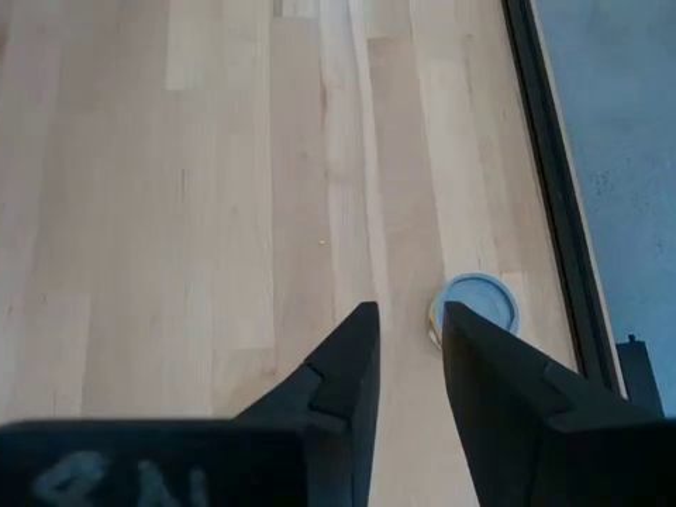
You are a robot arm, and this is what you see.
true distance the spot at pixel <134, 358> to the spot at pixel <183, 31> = 12.0in
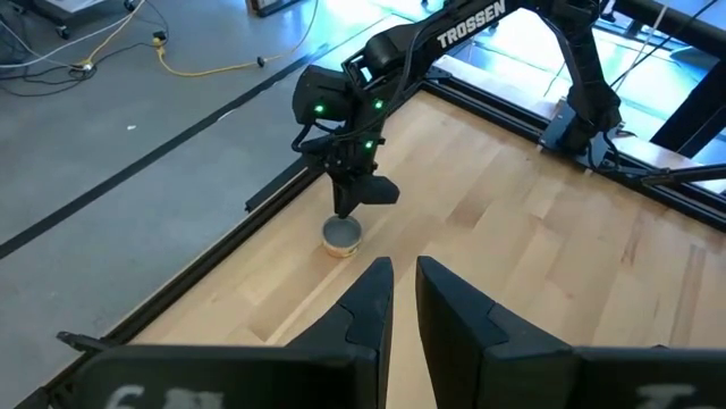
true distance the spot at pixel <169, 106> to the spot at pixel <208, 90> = 9.4in
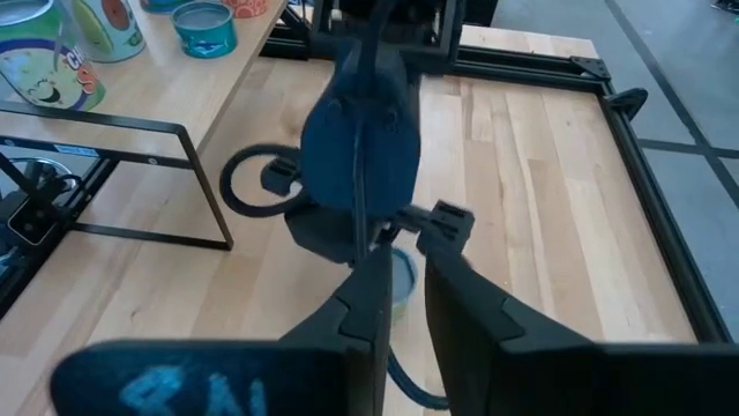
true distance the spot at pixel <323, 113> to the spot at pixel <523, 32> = 29.8in
